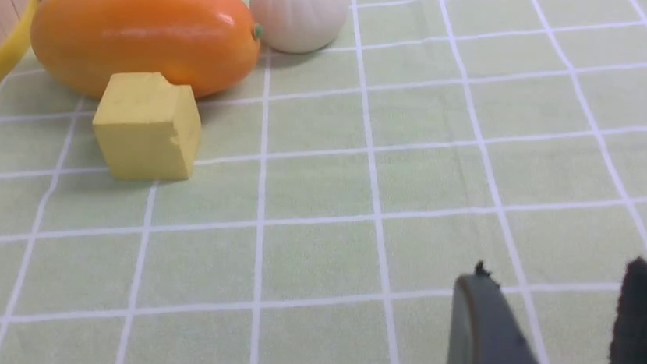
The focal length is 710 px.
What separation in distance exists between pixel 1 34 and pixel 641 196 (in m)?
0.317

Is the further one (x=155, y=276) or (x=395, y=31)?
(x=395, y=31)

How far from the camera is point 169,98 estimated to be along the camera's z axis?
29.6cm

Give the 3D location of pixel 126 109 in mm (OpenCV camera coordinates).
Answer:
(-83, -31, 293)

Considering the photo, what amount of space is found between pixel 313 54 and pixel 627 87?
15.0 centimetres

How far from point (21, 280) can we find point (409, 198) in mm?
160

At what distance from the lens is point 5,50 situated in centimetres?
37.0

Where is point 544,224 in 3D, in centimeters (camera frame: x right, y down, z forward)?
(8.5, 1.6, 28.1)

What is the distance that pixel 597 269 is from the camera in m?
0.266

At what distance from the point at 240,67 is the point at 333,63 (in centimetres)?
5.7

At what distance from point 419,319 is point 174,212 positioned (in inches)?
4.41

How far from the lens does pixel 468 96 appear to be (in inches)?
13.28

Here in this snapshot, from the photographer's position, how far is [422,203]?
0.292 meters

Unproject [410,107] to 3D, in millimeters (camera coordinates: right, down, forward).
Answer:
(41, -35, 335)

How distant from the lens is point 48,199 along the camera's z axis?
30.7cm

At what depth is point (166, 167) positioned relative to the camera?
0.305m

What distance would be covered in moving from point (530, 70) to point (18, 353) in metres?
0.258

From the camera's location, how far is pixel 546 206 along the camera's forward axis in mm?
288

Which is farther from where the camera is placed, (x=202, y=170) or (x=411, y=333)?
(x=202, y=170)

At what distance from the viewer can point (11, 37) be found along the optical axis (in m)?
0.372

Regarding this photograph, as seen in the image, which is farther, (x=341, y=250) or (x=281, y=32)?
(x=281, y=32)
